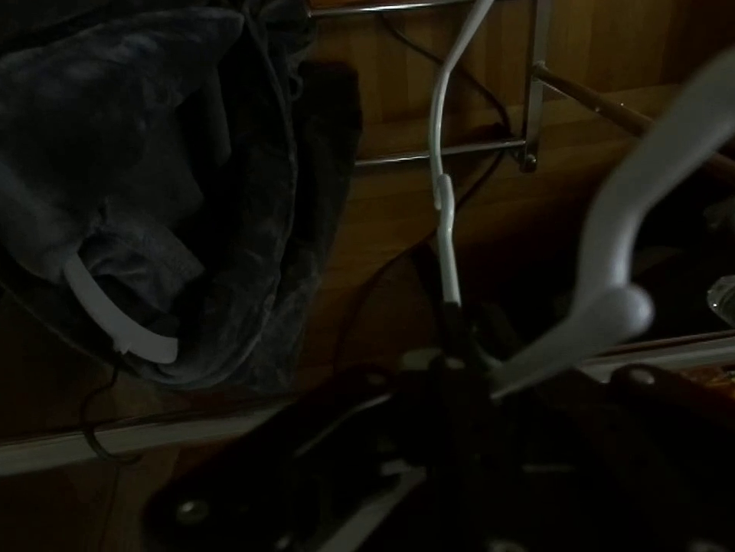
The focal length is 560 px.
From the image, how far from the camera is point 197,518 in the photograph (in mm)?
83

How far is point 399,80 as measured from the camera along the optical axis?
3.474ft

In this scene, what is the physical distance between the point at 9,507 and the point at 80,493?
0.136 metres

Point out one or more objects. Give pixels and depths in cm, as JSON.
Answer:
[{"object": "jacket hook", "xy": [86, 433], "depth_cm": 30.9}]

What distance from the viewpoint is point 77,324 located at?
1.319ft

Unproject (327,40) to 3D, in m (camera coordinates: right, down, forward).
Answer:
(-0.073, -0.424, 1.011)

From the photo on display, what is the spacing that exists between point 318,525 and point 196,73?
0.562 m

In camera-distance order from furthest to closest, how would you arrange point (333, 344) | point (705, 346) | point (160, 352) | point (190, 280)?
point (333, 344) → point (190, 280) → point (160, 352) → point (705, 346)

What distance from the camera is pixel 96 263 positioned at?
38.6 centimetres

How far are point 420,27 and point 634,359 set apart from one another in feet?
2.703

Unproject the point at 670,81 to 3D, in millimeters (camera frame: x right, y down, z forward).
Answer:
(600, -385, 1120)

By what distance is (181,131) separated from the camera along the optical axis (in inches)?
28.37

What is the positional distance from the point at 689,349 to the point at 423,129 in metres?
0.821

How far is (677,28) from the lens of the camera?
106.8cm

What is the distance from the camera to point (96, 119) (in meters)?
0.391

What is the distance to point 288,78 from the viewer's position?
88.2 cm

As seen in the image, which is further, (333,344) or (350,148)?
(333,344)

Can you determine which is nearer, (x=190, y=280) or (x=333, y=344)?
(x=190, y=280)
